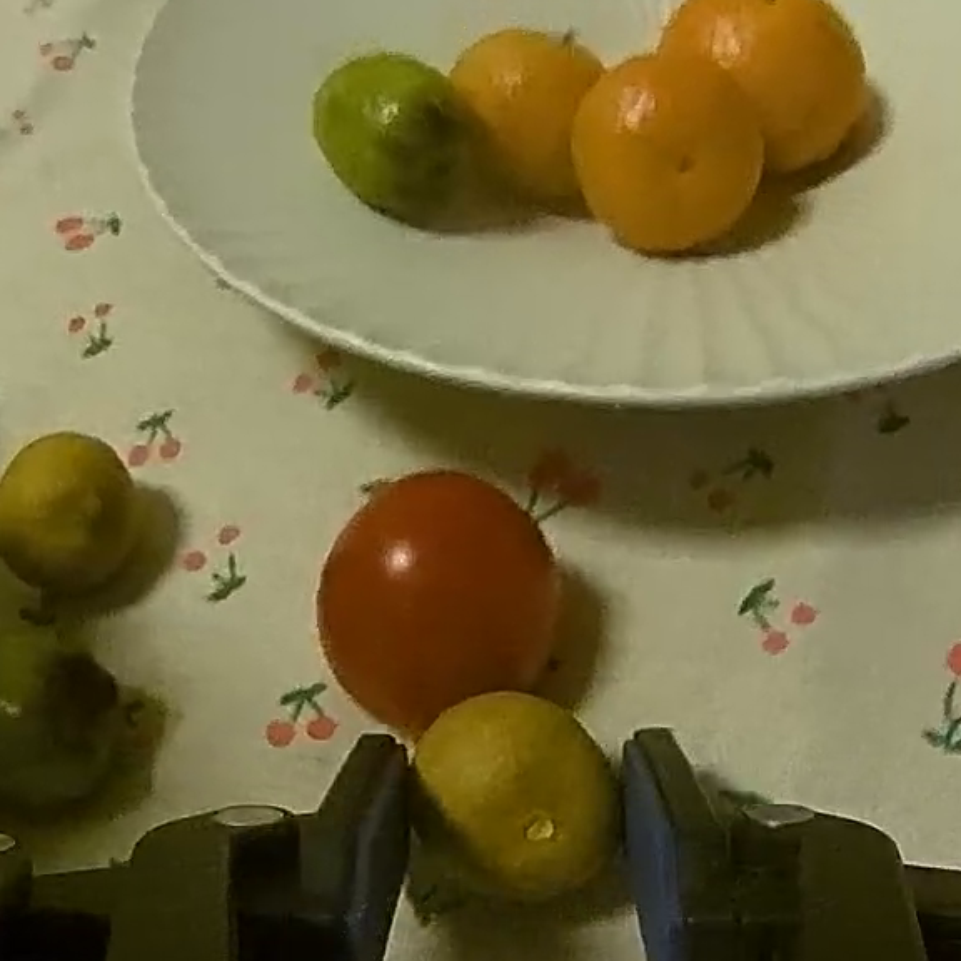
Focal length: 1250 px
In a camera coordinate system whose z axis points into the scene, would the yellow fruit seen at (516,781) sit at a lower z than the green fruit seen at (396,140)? yes
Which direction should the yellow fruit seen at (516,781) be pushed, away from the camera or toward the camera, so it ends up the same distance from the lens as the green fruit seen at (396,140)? away from the camera
